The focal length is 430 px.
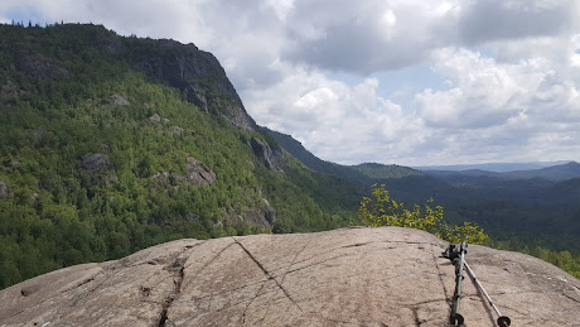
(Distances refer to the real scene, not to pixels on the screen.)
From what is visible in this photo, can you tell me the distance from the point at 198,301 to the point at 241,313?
1.43m

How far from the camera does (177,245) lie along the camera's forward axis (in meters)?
13.5

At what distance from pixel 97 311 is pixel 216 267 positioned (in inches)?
115

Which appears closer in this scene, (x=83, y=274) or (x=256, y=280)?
(x=256, y=280)

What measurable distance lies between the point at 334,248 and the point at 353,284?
2175mm

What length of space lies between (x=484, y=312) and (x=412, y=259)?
7.50 feet

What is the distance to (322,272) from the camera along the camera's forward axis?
9417 mm

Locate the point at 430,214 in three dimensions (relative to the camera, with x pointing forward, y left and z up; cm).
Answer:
(2957, -967, -356)

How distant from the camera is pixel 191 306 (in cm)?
934

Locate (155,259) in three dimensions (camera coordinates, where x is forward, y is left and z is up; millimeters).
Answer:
(12530, 3949, -2857)

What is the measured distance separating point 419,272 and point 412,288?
2.54 feet

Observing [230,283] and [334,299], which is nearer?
[334,299]

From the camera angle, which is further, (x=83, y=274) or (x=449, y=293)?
(x=83, y=274)

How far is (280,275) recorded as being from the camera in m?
9.83

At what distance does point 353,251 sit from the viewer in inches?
404

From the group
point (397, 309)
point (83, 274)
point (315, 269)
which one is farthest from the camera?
point (83, 274)

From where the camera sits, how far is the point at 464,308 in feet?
25.1

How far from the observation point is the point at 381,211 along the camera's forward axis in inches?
1197

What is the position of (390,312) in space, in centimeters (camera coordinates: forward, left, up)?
(762, -179, -268)

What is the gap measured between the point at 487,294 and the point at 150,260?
9.06 metres

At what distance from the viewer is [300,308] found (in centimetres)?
814

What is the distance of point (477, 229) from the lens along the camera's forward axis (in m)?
30.3

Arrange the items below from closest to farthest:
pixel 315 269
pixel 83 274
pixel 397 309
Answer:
1. pixel 397 309
2. pixel 315 269
3. pixel 83 274
